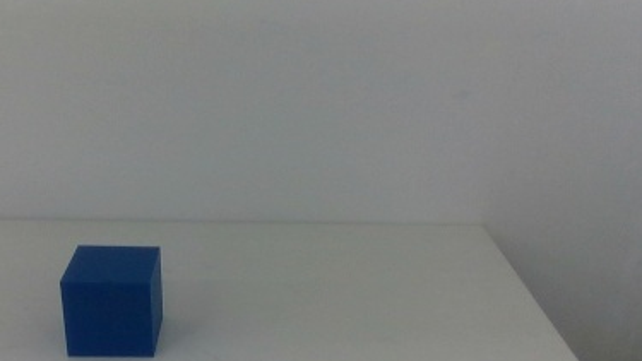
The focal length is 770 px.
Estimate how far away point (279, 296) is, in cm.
54.5
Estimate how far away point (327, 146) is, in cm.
64.6
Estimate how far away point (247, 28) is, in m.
0.601
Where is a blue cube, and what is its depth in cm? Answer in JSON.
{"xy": [112, 289], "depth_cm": 44.2}
